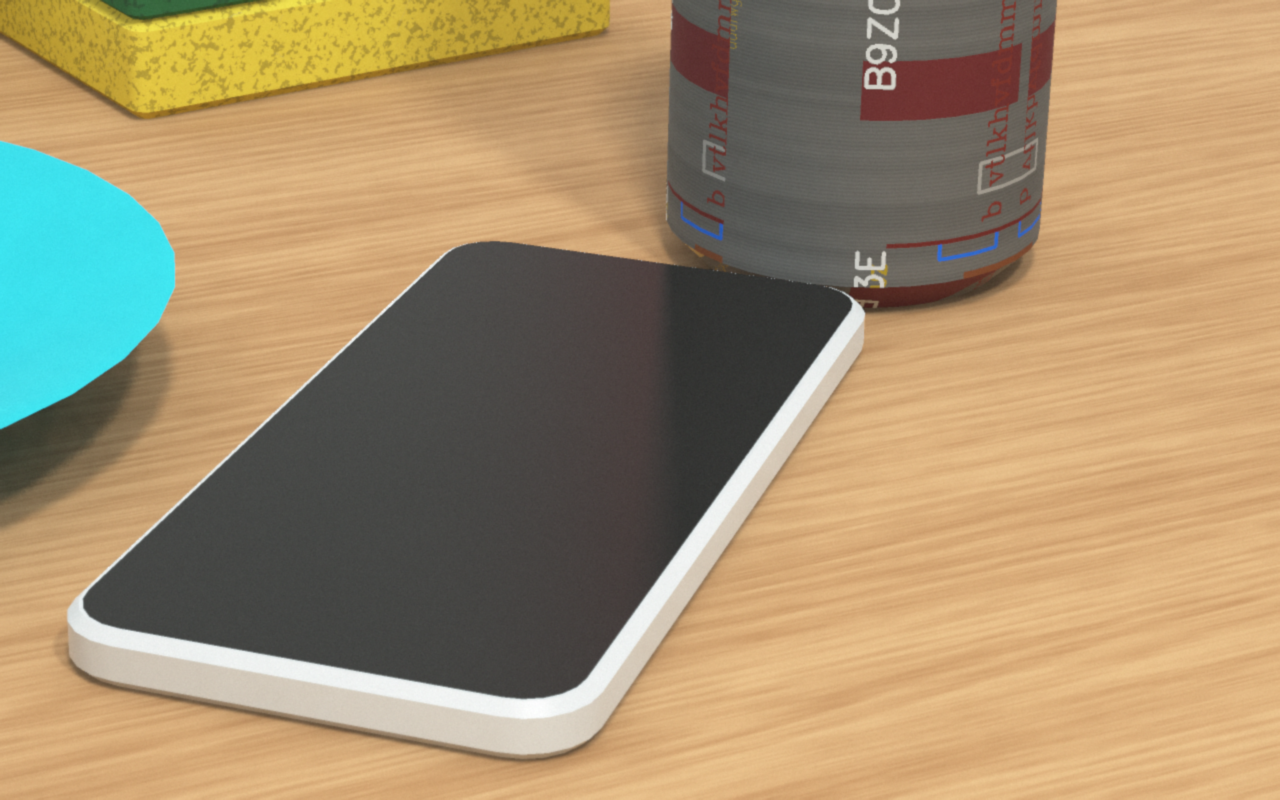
Along the viewing direction, how far away is the phone at <479, 502>? Reply in plain English.
Roughly 450 mm from the viewpoint.
Along the viewing direction, how far away is the spot at pixel <171, 274>? Reply in plain English.
Roughly 494 mm from the viewpoint.
Along the viewing direction, how far away is the spot at pixel <932, 176>? Reply in plain English.
Roughly 526 mm from the viewpoint.
Along the viewing direction, how far away is the spot at pixel <806, 197>? Reply in plain English.
Roughly 528 mm from the viewpoint.
Along the viewing direction, how far away is the spot at pixel <96, 169>? Reply in plain English.
Roughly 593 mm from the viewpoint.
